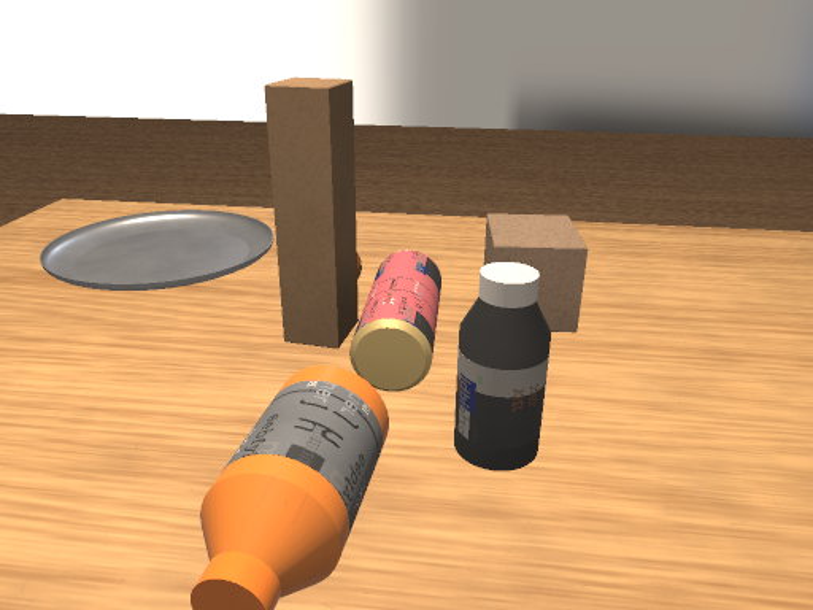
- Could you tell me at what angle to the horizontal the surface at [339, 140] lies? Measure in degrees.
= 90
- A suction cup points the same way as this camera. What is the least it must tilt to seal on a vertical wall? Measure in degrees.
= 25
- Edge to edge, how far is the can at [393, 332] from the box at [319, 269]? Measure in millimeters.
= 11
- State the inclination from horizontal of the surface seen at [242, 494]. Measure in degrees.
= 38
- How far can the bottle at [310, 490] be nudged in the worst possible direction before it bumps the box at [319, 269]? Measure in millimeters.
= 125
